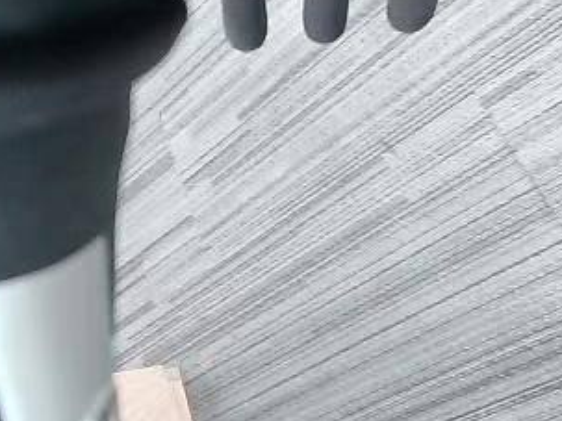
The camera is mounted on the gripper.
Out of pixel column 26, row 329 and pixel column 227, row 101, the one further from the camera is pixel column 227, row 101.
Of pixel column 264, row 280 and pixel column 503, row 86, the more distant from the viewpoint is pixel column 264, row 280.
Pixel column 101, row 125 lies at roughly 2.7 inches from the camera.
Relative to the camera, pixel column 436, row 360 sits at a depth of 28.2 inches.
